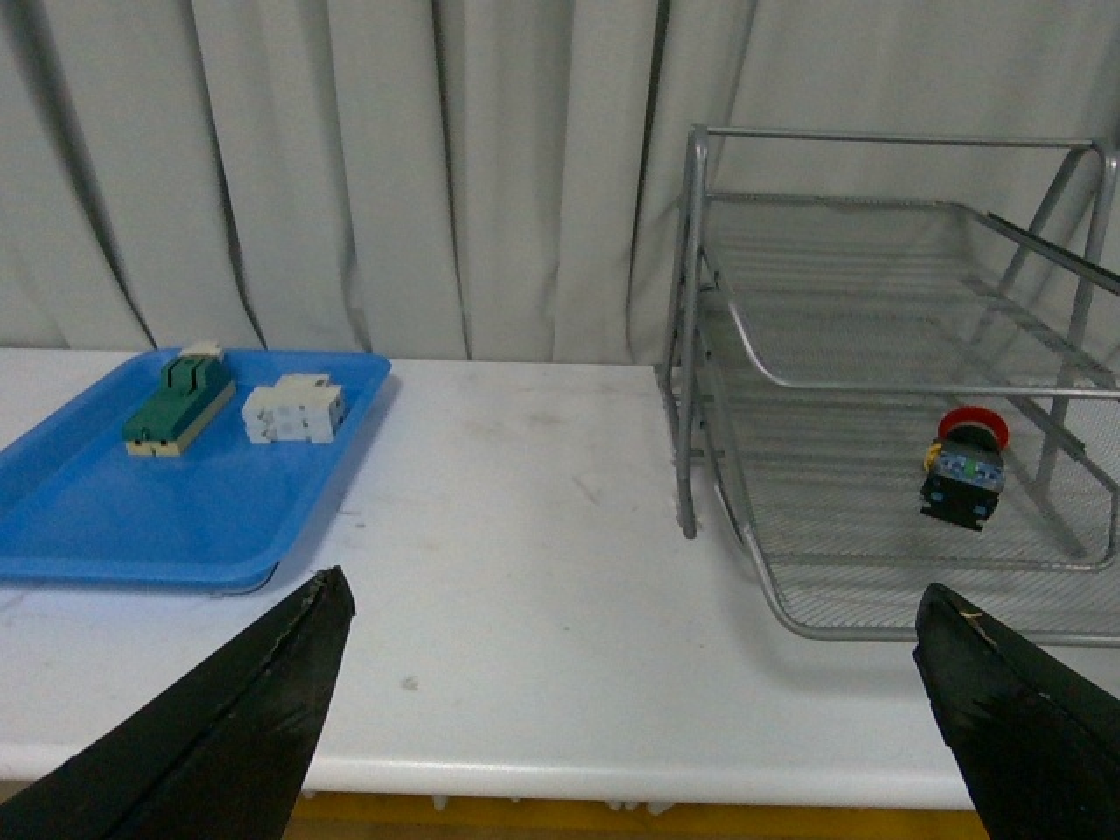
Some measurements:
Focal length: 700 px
Does a 45 mm opening suffice to grasp the white block at column 293, row 412 across its width? (yes/no) -> No.
distance from camera to the green block at column 177, row 399? Measure in millimetres. Roughly is fine. -> 621 mm.
Which has the lower depth value, the rack at column 695, row 315 or the white block at column 293, row 412? -> The rack.
